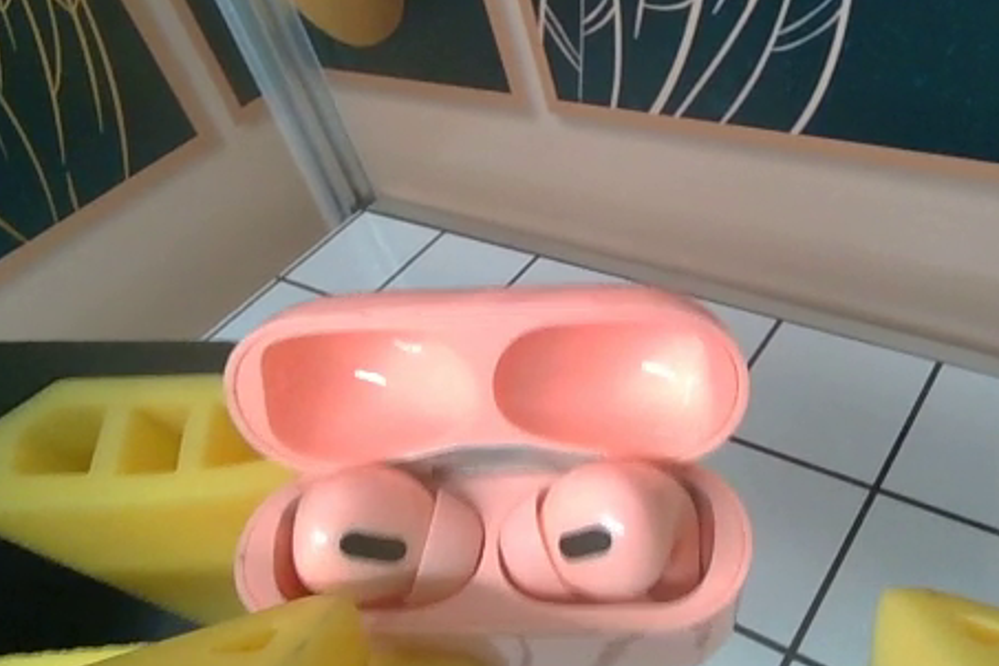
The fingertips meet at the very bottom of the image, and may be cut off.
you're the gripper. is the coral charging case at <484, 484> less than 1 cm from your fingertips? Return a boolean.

false

